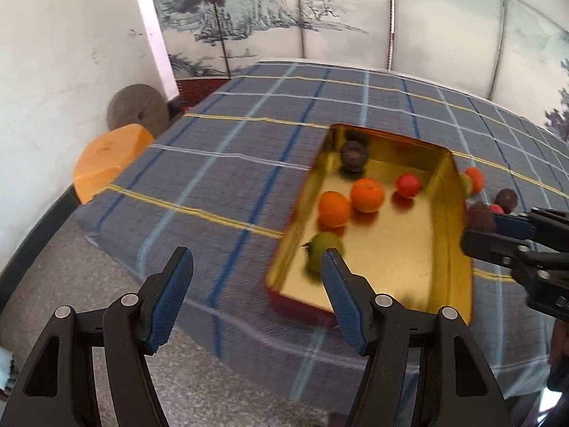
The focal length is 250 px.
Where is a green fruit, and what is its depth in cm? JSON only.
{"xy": [321, 241], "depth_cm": 20.4}
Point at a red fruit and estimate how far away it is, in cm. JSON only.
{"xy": [407, 186], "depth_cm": 24.7}
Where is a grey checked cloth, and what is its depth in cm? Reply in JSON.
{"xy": [235, 161], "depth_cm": 35.1}
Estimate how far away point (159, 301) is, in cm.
7.4
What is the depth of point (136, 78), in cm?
144.7
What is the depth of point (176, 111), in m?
1.805
